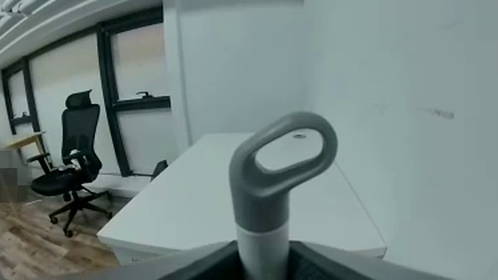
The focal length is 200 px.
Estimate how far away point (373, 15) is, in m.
0.348
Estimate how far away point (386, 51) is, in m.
0.320
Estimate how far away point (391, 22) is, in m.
0.286
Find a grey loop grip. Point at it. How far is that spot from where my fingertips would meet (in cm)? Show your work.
Where the fingertips would meet: at (253, 236), depth ≈ 10.7 cm
Grey loop grip: at (259, 191), depth ≈ 7.5 cm
Ahead = object depth − fingertip depth = 7.5 − 10.7 = -3.2 cm
Right of the fingertips ≈ 0.5 cm
Down from the fingertips ≈ -3.4 cm
Straight-line distance = √(ahead² + right² + down²) = √((-3.2)² + 0.5² + (-3.4)²) = 4.7 cm
